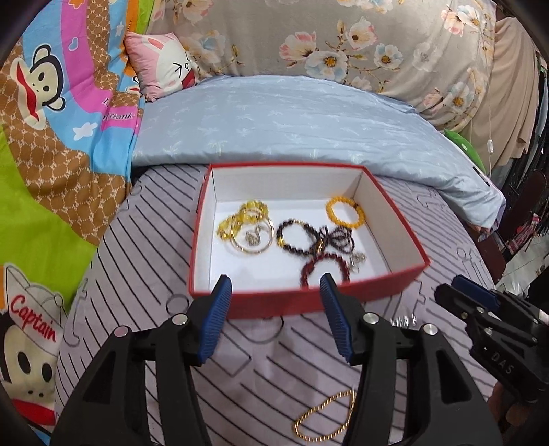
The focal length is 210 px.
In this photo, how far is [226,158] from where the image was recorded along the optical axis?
358mm

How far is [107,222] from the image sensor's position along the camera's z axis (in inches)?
11.76

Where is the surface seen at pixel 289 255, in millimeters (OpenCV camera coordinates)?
(17, 39, 249)

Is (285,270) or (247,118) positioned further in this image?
(247,118)

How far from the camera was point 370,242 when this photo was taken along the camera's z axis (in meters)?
0.27

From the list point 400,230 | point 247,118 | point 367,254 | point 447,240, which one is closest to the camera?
point 400,230

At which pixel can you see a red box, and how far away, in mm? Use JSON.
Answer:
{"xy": [302, 302], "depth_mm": 170}

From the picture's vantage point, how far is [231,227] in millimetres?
265

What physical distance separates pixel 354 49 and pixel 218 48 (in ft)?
2.22

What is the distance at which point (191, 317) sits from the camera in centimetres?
7.9

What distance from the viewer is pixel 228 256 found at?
0.792ft

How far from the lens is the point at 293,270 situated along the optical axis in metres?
0.24

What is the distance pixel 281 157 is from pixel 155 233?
0.797ft

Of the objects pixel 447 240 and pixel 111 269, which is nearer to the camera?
pixel 111 269

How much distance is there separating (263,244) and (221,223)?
2.44 inches

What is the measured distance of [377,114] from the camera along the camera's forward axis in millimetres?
700

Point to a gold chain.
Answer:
[326,420]

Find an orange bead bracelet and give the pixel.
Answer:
(345, 211)

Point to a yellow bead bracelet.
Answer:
(247, 214)

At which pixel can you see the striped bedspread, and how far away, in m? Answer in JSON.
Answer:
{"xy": [144, 295], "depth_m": 0.191}

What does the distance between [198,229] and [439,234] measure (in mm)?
382

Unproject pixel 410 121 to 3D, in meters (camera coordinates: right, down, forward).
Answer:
(0.662, -0.491, 0.779)

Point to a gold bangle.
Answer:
[252,237]
